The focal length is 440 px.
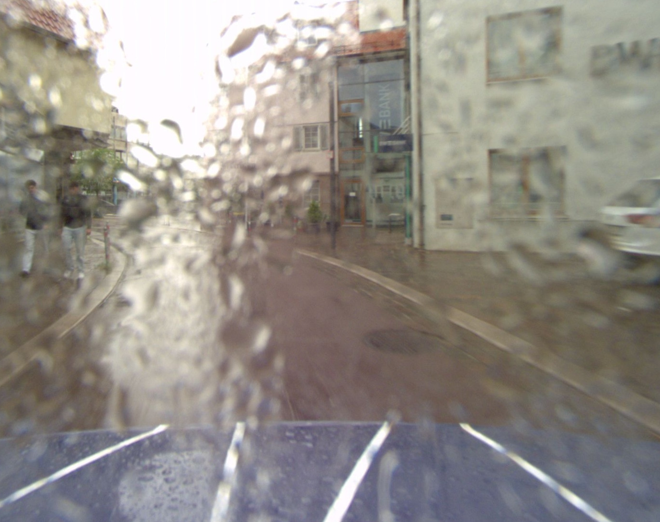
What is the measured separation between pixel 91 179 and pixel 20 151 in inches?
1065

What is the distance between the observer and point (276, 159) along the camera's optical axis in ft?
69.6

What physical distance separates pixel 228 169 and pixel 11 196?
47.1 feet

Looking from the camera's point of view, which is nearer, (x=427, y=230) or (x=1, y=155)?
(x=1, y=155)

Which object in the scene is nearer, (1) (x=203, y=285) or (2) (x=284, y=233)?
(1) (x=203, y=285)

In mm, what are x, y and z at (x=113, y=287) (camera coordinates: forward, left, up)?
(7782, 4160, -542)

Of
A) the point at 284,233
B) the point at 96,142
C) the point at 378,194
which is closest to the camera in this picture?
the point at 96,142

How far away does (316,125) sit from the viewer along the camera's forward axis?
20704mm

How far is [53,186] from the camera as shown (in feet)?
40.9

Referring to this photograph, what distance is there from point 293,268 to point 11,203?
239 inches

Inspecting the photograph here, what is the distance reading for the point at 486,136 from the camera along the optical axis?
1132 cm

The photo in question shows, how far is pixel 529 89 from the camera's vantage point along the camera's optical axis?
11.1 m

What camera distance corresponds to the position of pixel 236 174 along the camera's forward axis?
70.6ft

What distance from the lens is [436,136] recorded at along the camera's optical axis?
37.7 ft

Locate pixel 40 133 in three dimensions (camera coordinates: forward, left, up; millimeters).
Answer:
(9465, 7279, 3144)

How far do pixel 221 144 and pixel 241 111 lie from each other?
6.93ft

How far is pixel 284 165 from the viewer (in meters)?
21.2

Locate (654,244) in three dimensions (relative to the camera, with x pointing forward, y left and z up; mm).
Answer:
(6585, -4012, 282)

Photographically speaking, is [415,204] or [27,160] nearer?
[27,160]

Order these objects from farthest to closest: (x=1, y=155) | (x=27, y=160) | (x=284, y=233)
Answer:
1. (x=284, y=233)
2. (x=27, y=160)
3. (x=1, y=155)

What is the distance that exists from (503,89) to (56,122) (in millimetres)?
11201

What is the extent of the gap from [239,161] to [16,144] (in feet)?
46.4

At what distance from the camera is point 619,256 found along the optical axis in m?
7.09
